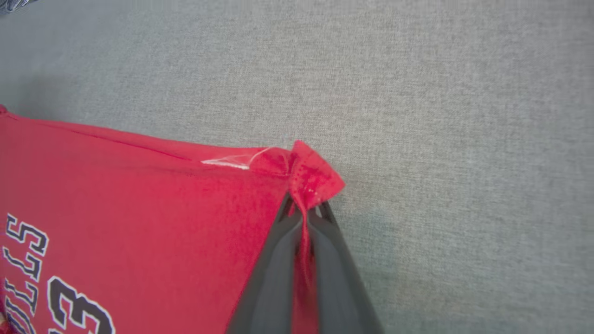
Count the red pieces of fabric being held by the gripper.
One
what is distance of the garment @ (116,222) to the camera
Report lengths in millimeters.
164 mm
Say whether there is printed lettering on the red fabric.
Yes
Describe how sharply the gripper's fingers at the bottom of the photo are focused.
Blurry, out of focus
